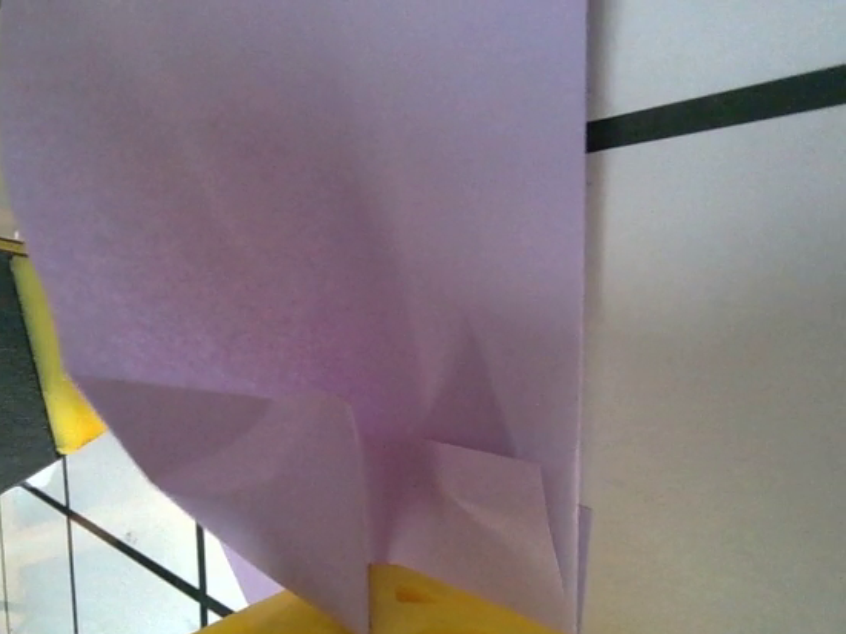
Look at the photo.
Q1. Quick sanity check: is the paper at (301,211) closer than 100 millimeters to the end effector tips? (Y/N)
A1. Y

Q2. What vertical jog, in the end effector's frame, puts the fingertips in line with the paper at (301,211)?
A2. up 50 millimeters

